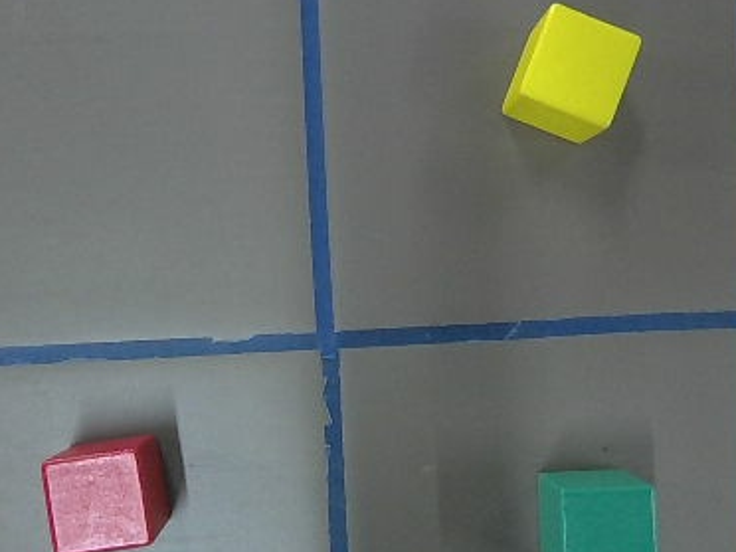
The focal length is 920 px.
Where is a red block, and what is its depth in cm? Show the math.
Location: (109, 503)
Edge pixels: (48, 504), (167, 486)
Size in pixels = √((167 - 48)² + (504 - 486)²) = 120 px
True size ≈ 6.4 cm
Distance from the camera = focal length × true size / size in pixels = 920 × 6.4 / 120 = 49.1 cm
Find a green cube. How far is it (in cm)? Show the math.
Location: (596, 513)
Edge pixels: (540, 529), (655, 525)
Size in pixels = √((655 - 540)² + (529 - 525)²) = 115 px
True size ≈ 5.9 cm
Distance from the camera = focal length × true size / size in pixels = 920 × 5.9 / 115 = 47.2 cm
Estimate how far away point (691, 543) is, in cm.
51.6
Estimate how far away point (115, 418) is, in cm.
50.1
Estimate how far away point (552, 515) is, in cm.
48.0
